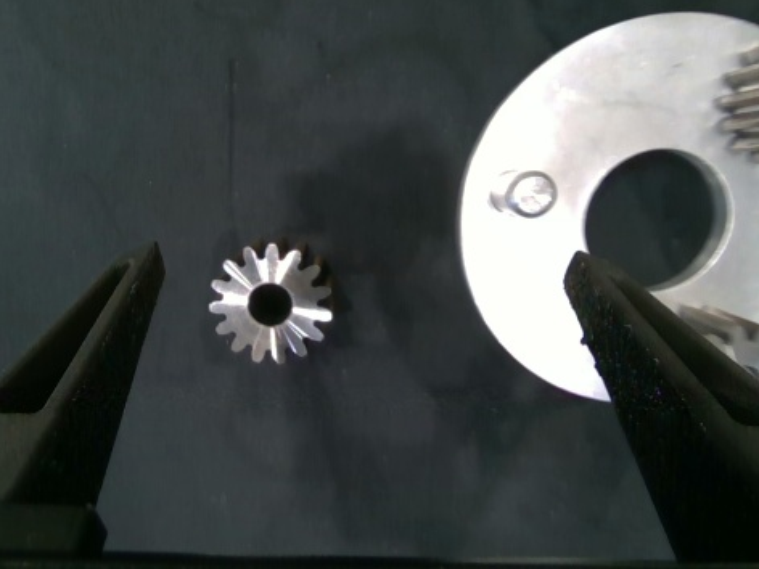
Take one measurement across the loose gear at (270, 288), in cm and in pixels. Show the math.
Real size ≈ 3.8 cm
Edge pixels: (270, 245), (270, 356)
Apparent size = 356 − 245 = 111 px
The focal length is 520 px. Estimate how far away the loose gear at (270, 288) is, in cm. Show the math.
Distance = focal length × real size ÷ apparent size = 520 × 3.8 ÷ 111 = 17.8 cm
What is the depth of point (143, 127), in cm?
18.6
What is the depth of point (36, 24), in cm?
18.1
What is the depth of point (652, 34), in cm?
16.9
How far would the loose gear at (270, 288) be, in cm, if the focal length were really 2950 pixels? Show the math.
Distance = focal length × real size ÷ apparent size = 2950 × 3.8 ÷ 111 = 101.0 cm
